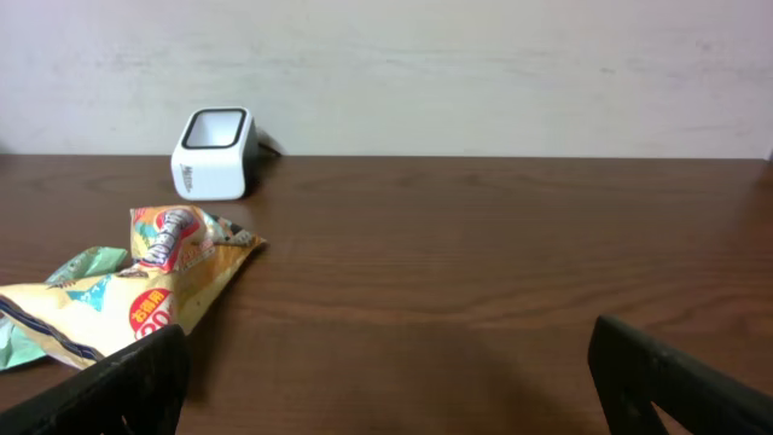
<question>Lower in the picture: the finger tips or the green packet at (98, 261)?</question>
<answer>the finger tips</answer>
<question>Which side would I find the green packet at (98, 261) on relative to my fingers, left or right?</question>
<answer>left</answer>
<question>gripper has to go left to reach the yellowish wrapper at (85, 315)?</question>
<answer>yes</answer>
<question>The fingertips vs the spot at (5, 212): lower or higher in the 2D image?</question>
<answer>lower</answer>
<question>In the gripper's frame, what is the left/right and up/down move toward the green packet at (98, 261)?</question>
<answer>left by 25.4 centimeters and down by 10.9 centimeters</answer>
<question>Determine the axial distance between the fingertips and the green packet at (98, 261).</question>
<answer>22.3 centimeters</answer>
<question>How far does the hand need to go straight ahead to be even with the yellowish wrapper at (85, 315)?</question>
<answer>10.9 centimeters</answer>
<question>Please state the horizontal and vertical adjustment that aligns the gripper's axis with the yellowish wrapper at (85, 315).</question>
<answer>left by 17.5 centimeters and down by 7.6 centimeters</answer>
